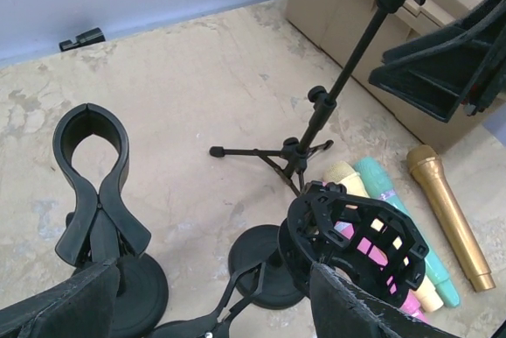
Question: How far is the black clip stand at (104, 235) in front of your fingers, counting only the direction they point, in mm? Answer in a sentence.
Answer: Along where the gripper points, the separation between its tips and the black clip stand at (104, 235) is 52 mm.

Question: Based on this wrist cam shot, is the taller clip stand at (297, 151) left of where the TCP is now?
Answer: no

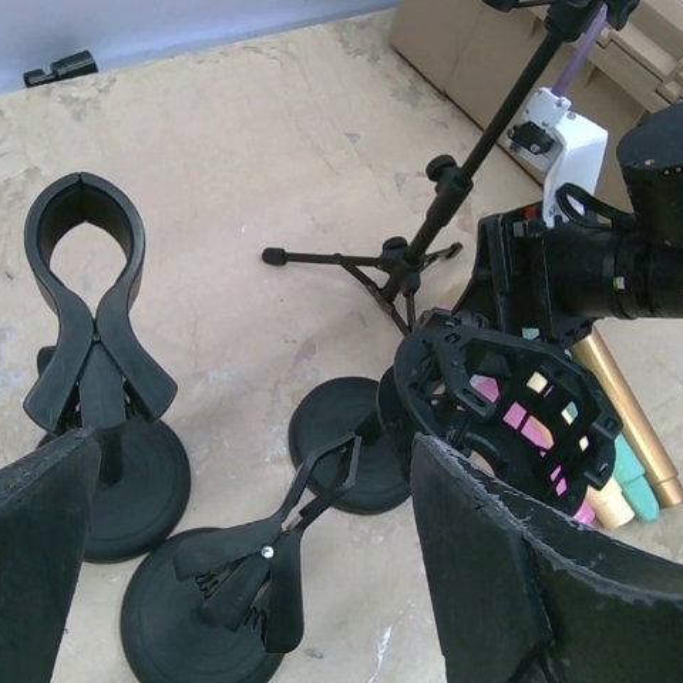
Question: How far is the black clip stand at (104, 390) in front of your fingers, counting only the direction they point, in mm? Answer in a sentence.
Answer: Along where the gripper points, the separation between its tips and the black clip stand at (104, 390) is 53 mm.

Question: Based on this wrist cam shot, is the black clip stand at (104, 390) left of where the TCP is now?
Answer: yes

